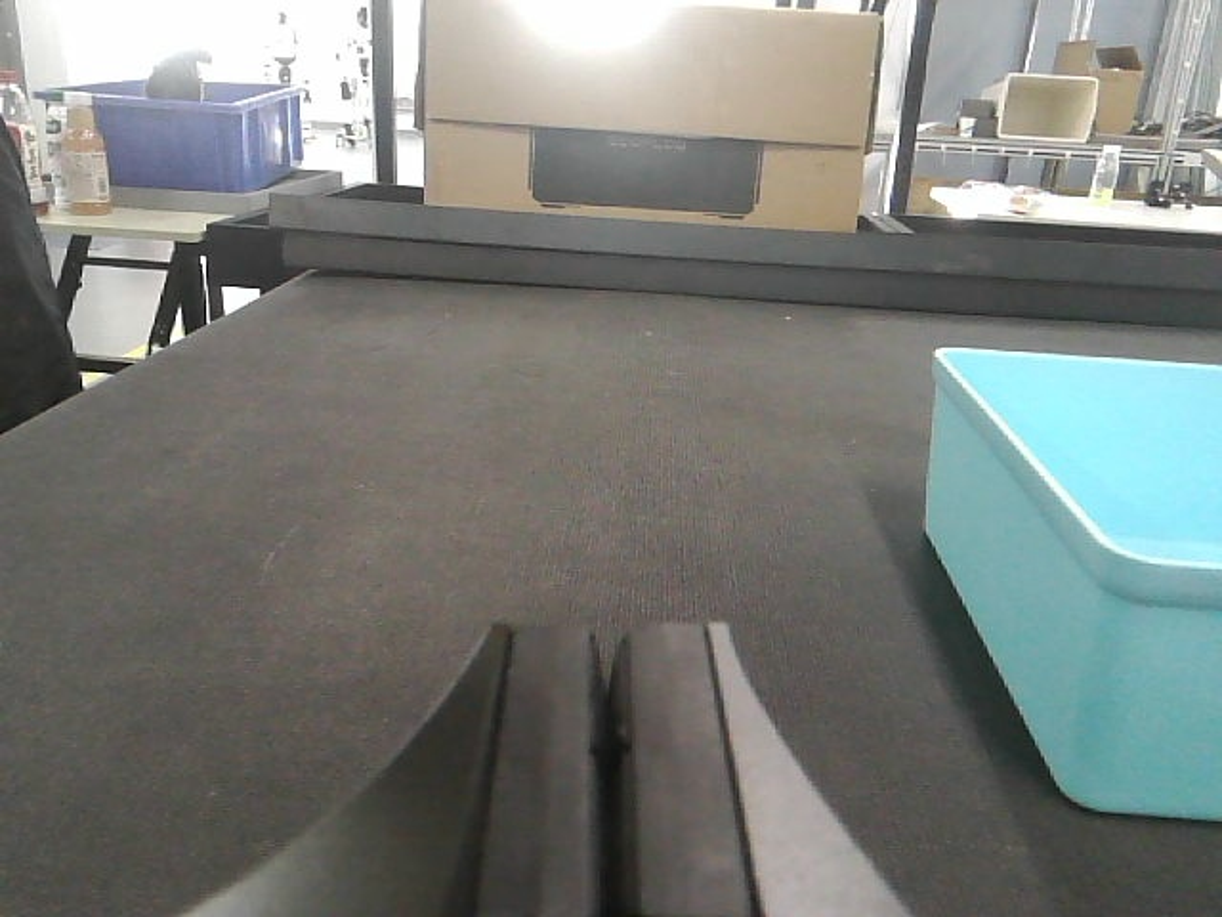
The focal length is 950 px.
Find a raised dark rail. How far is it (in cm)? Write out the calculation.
Position in the image: (726, 258)
Edges: (743, 298), (748, 227)
Size in pixels = √((748 − 743)² + (298 − 227)²) = 71 px
True size ≈ 7.0 cm
Depth = focal length × true size ÷ size in pixels = 950 × 7.0 ÷ 71 = 93.7 cm
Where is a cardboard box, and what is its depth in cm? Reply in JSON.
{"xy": [650, 106], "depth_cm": 93.0}
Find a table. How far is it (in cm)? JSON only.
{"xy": [138, 222], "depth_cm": 131.1}
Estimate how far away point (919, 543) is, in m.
0.49
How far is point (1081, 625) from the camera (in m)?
0.31
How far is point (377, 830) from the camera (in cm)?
7.5
